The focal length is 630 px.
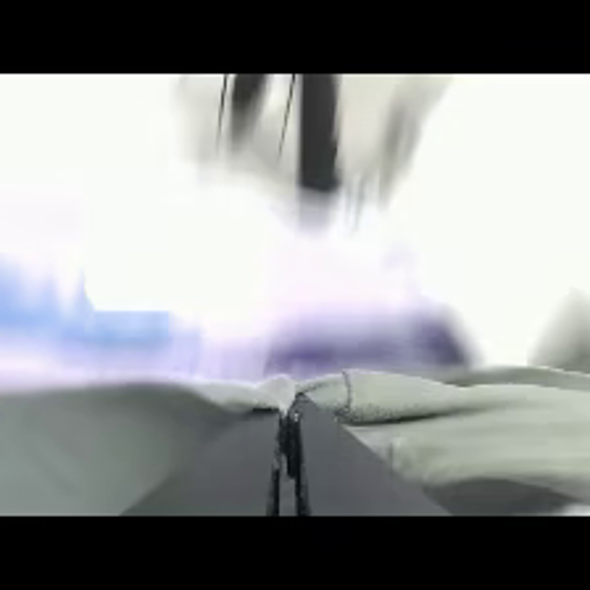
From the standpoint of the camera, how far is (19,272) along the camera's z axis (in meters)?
0.82

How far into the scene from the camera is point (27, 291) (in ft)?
2.64

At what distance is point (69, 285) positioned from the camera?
84.6 cm

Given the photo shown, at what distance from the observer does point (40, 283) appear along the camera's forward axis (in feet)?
2.71
